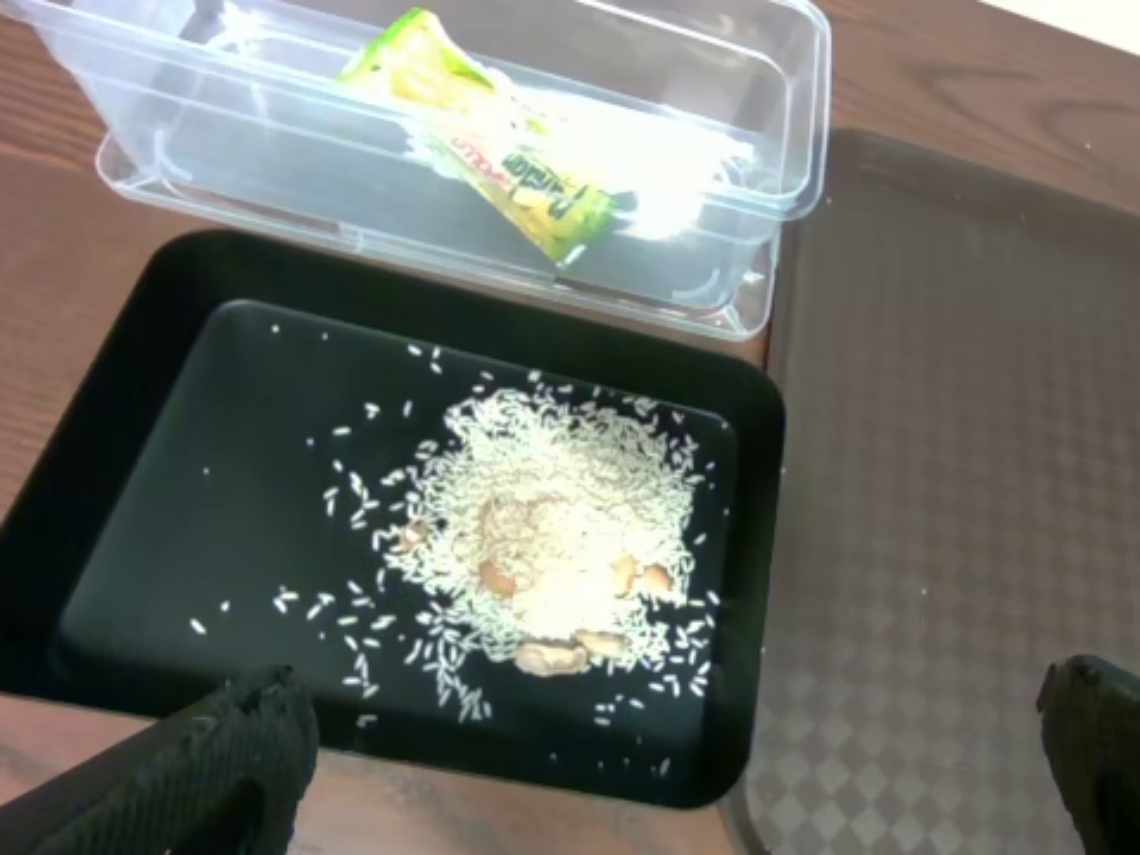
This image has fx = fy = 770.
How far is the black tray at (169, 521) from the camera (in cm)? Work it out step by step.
Actual size ≈ 27.2 cm
Edge pixels: (45, 449), (766, 575)
Apparent size = √((766 - 45)² + (575 - 449)²) = 732 px
Distance from the camera = focal length · actual size / apparent size = 770 · 27.2 / 732 = 28.6 cm
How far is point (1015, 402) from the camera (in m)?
0.421
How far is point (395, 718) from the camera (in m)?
0.294
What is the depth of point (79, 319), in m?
0.331
